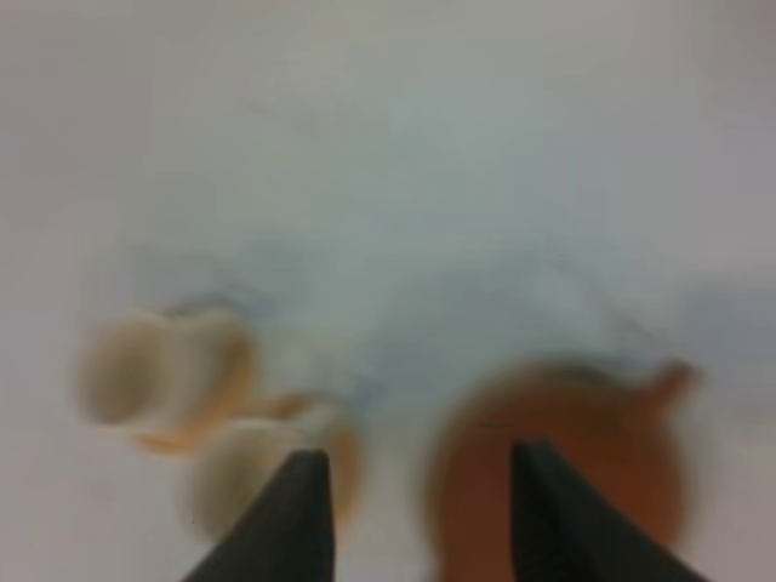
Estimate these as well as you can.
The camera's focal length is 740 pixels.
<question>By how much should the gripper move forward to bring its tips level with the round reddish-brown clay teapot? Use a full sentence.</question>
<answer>The approach depth from the fingertips to the round reddish-brown clay teapot is about 6.5 inches.</answer>
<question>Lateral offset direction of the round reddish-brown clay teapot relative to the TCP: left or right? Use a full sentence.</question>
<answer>Aligning the TCP with the round reddish-brown clay teapot requires a shift to the right.</answer>
